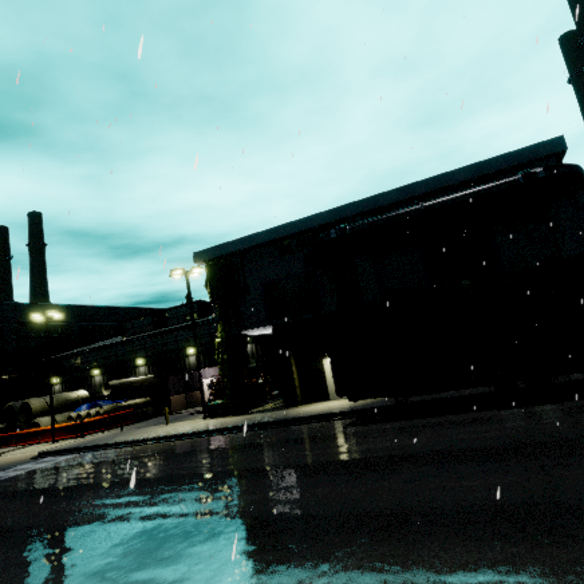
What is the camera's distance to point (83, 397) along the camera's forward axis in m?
43.0

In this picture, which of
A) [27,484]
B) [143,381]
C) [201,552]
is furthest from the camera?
[143,381]

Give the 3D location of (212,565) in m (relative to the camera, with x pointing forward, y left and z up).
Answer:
(7.19, 1.25, -4.37)

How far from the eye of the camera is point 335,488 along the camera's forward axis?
9.80 metres

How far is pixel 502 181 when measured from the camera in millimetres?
19964

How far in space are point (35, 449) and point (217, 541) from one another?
3045cm

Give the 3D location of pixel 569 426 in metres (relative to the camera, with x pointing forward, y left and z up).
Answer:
(10.81, -7.13, -3.43)

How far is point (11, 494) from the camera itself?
55.9 feet

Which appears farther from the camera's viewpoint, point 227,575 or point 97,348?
point 97,348

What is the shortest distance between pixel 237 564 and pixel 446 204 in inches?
731

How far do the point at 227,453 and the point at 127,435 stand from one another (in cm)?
1367

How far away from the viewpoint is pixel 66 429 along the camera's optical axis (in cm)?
3465

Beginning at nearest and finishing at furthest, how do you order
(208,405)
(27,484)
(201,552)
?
1. (201,552)
2. (27,484)
3. (208,405)

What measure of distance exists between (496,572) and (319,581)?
89.4 inches

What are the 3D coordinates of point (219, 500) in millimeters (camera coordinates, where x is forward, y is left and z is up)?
(10753, 1721, -5005)

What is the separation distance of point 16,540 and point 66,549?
2.41 m

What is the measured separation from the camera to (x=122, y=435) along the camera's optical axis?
28.3 metres

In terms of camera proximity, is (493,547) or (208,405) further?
(208,405)

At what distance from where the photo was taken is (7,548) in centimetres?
1043

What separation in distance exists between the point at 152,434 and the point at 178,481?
13.1 meters

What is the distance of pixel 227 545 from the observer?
310 inches

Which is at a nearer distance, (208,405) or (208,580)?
(208,580)

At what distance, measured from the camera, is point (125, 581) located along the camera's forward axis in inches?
287
